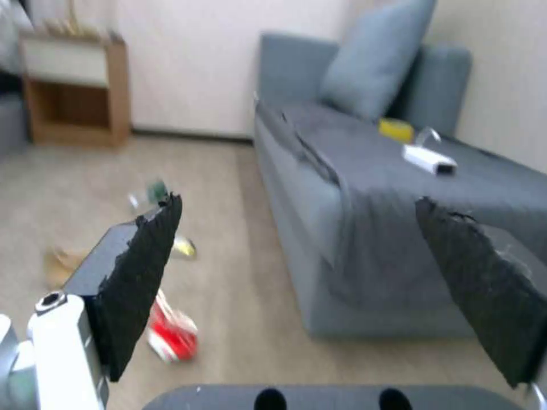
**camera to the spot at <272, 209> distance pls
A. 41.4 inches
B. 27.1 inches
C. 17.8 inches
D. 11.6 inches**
A

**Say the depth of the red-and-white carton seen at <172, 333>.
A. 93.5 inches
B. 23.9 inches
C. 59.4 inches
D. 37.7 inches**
B

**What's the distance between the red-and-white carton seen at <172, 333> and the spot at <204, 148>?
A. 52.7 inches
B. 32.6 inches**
A

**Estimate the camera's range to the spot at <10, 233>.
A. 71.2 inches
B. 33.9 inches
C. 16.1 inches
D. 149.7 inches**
B

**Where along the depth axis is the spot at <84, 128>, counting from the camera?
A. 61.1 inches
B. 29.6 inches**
A

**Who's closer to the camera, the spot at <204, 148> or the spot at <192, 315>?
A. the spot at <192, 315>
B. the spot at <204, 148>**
A

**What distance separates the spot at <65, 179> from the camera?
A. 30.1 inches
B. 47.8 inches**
B

